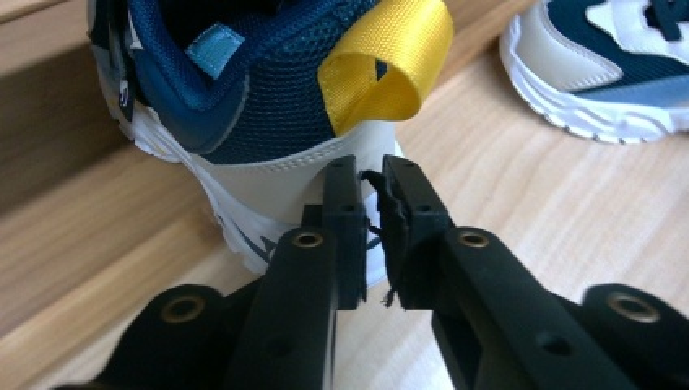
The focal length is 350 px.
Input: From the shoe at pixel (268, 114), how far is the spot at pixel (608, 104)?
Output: 20.2 centimeters
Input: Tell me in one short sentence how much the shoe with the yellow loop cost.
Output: I can't tell the shoe's price from the photo.
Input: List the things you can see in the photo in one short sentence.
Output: Two sneakers on a light wooden surface and a black gripper are in view.
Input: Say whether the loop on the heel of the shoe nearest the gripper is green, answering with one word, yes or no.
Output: No
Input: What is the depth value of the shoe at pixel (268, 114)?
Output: Looks like 10.4 centimeters.
